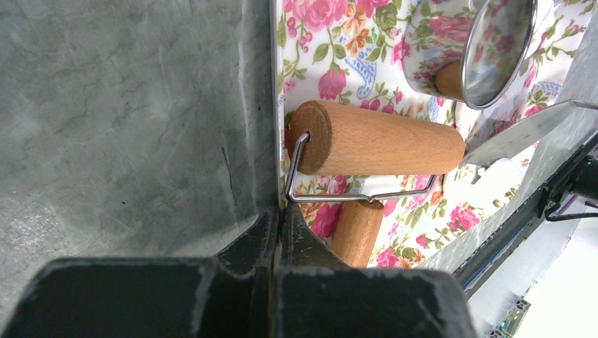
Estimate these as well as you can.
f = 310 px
Not the pixel distance, the real one: how far is the point at [565, 64] from the point at [15, 165]?
A: 22.6 cm B: 36.7 cm
B
Work out how far the point at [309, 151] is from the camera's viewpoint.
A: 52.3 cm B: 6.1 cm C: 25.5 cm D: 12.4 cm
D
What's the depth to the point at [341, 75]?
A: 21.7 cm B: 13.9 cm
B
The point at [342, 167] and the point at [565, 64]: which is further from the camera?
A: the point at [342, 167] B: the point at [565, 64]
B
How far is the point at [309, 151] to the point at [279, 120]?
1.8 cm
Does the camera see the point at [279, 120] at a greater distance than the point at [15, 165]?
A: No B: Yes
B
